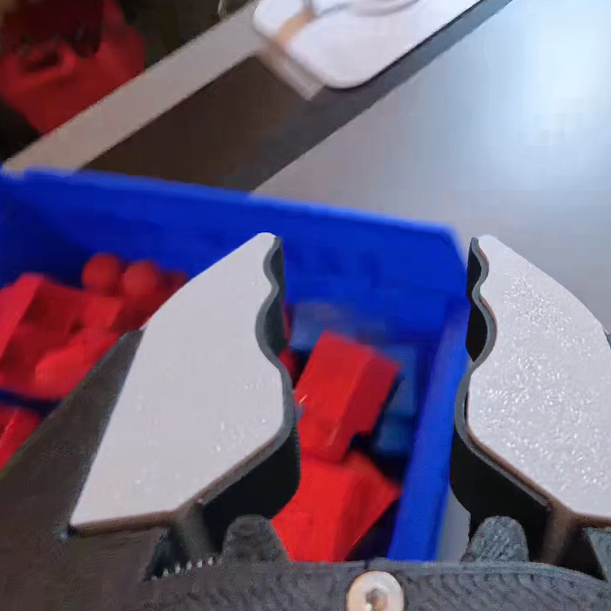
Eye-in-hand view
distance camera the point at (54, 425)
I need it in m. Answer: 0.081
Estimate, in the real 3D scene, the distance from the point at (518, 162) to the point at (406, 302). I need it in m. Answer: 0.143
What is the depth value of the point at (406, 302) (m)? Answer: 0.266
Need depth of the point at (518, 162) from the camera. I need it in m. Answer: 0.314
What distance separates the point at (54, 425) from the point at (259, 502) (m)? Answer: 0.033
Work out how far the point at (482, 197) is from the camera's viewpoint. I need it in m. Answer: 0.312
